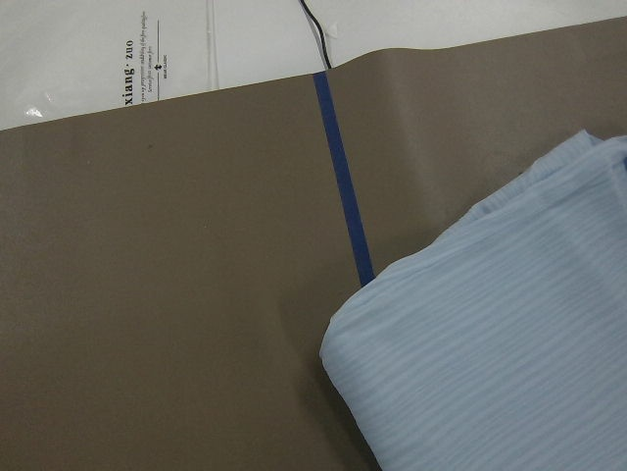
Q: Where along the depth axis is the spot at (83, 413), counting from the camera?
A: Around 276 mm.
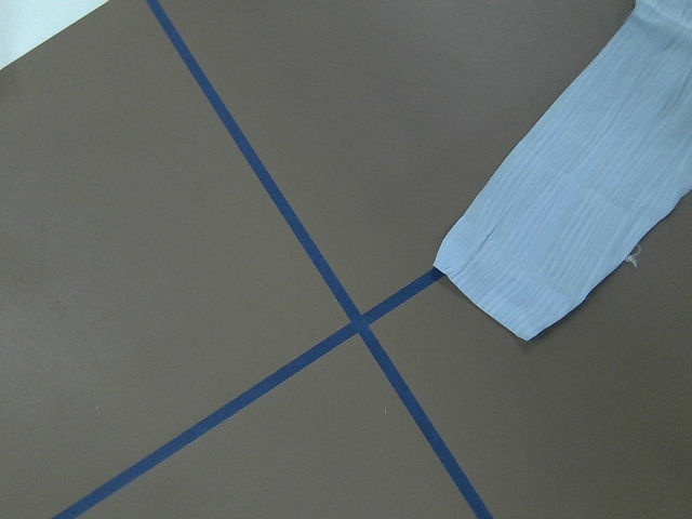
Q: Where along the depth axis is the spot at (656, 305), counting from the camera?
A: Around 388 mm.
